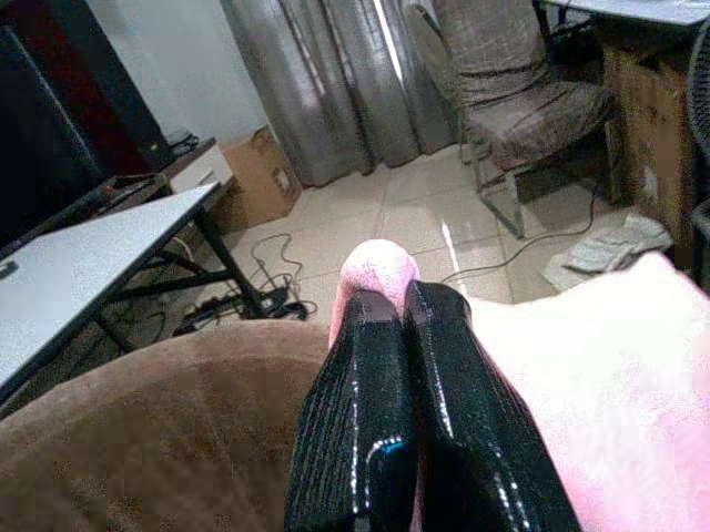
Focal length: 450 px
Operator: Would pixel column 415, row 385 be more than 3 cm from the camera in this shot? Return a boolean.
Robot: true
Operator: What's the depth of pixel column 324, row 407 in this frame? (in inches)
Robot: 2.6 in
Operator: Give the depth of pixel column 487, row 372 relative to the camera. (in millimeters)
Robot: 67 mm
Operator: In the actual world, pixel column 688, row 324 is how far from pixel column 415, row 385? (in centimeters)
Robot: 9.6 cm
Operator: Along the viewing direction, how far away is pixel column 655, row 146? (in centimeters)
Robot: 114.0 cm
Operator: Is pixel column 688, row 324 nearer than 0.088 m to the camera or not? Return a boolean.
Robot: false
